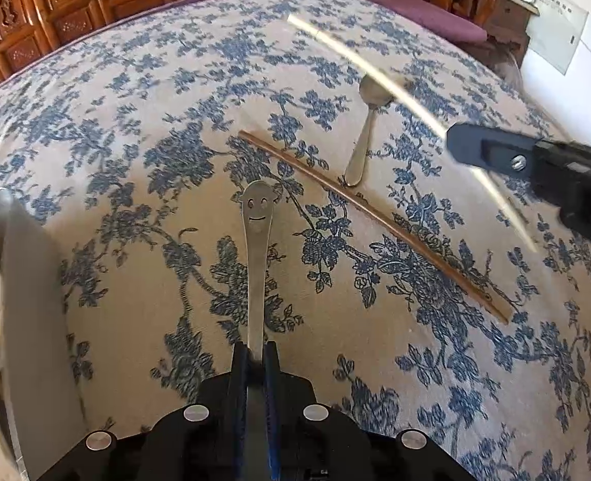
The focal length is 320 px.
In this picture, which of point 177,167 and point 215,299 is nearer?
point 215,299

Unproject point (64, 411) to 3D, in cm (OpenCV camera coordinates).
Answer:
(-10.1, 7.4, 9.5)

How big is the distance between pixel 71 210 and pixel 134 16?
1.05 metres

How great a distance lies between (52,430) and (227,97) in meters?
0.26

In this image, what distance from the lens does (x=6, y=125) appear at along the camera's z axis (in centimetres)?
25.6

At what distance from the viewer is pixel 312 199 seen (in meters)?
0.18

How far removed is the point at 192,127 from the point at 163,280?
0.13 meters

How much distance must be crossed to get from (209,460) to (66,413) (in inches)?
3.73

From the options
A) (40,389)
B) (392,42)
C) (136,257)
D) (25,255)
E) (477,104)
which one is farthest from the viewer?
(392,42)

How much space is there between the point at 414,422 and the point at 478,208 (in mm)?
144

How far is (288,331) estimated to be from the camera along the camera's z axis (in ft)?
0.46

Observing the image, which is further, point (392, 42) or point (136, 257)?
point (392, 42)

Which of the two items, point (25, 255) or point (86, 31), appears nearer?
point (25, 255)

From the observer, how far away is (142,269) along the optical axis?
15.4 cm

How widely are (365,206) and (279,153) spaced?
2.57 inches

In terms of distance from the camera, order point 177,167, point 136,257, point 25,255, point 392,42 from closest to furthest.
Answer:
1. point 25,255
2. point 136,257
3. point 177,167
4. point 392,42

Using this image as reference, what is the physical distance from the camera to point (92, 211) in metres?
0.18

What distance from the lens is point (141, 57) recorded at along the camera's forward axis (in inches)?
12.14

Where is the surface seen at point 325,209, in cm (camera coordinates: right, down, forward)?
(1.8, -1.8, 18.1)

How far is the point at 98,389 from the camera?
118 millimetres

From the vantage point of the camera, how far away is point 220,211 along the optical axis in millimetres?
177

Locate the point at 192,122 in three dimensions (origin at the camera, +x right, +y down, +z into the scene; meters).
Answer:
(-0.077, -0.093, 0.223)

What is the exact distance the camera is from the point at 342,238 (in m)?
0.17
